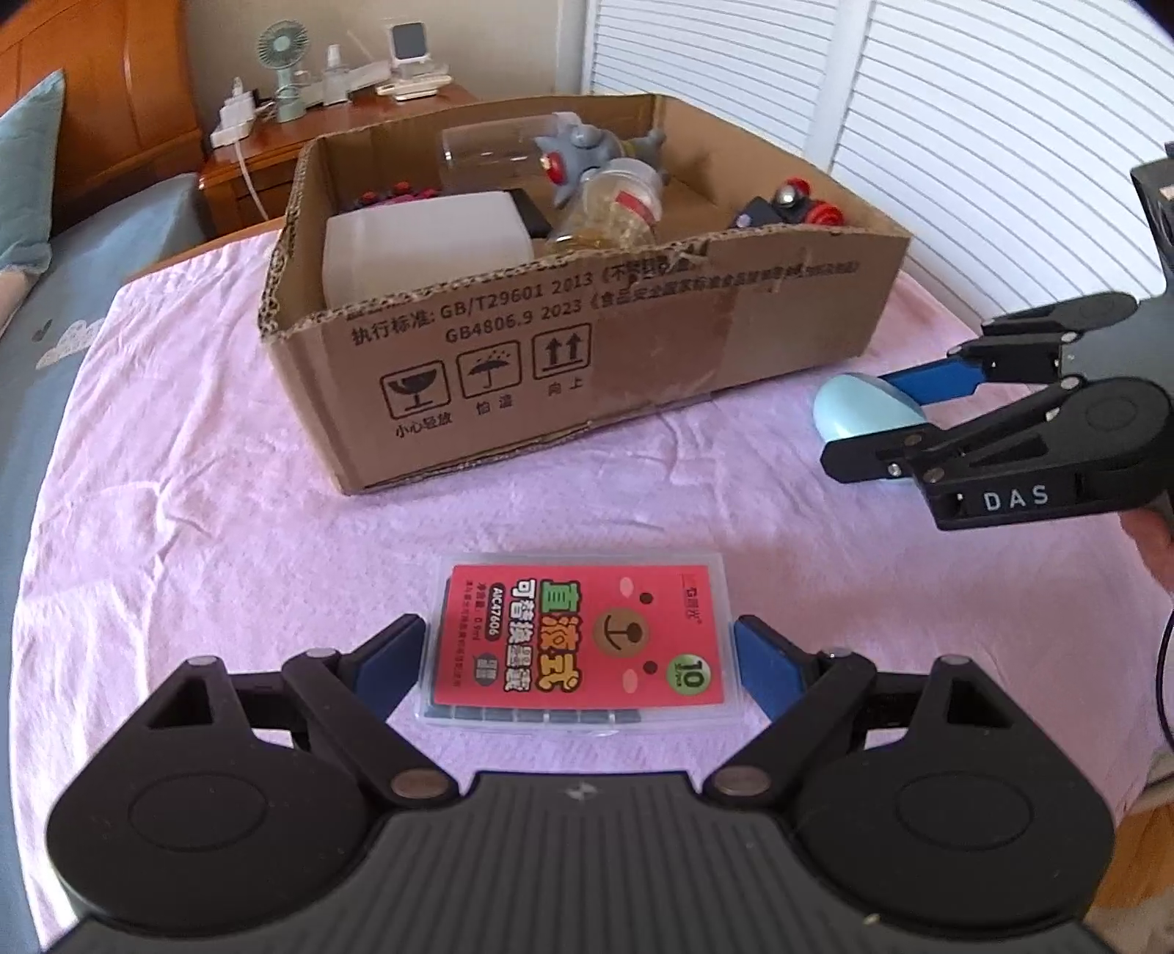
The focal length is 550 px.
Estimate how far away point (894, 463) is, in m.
0.171
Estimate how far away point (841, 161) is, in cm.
51.5
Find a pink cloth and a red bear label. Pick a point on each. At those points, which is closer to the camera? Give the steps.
Pink cloth: at (183, 478), depth ≈ 19.2 cm
Red bear label: at (579, 646), depth ≈ 14.5 cm
Comparison: 14.5 < 19.2
Closer: red bear label
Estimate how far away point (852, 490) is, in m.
0.205
